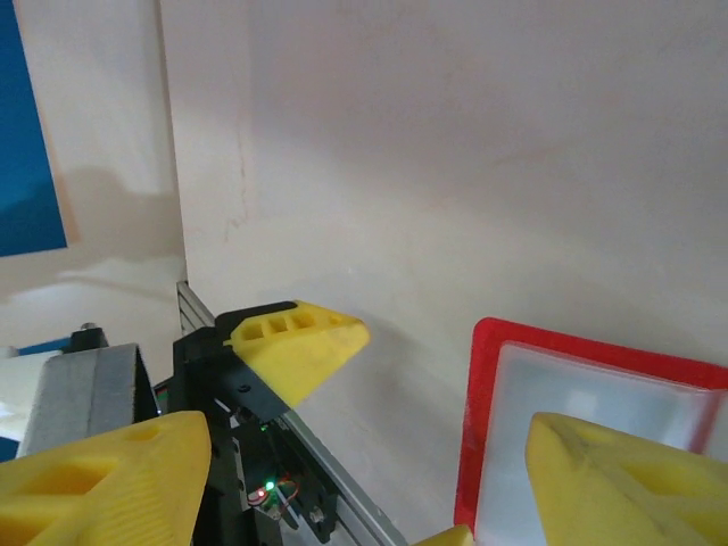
Give me the range from the camera to pixel (x=676, y=469).
A: 15cm
B: 3cm
C: 33cm
D: 7cm
Answer:
D
how far is pixel (x=174, y=207) from pixel (x=112, y=445) in real life
A: 58cm
B: 248cm
C: 120cm
Answer:
A
How far is pixel (x=516, y=424) from me, looking through this camera?
A: 6cm
B: 3cm
C: 10cm
D: 17cm
Answer:
D
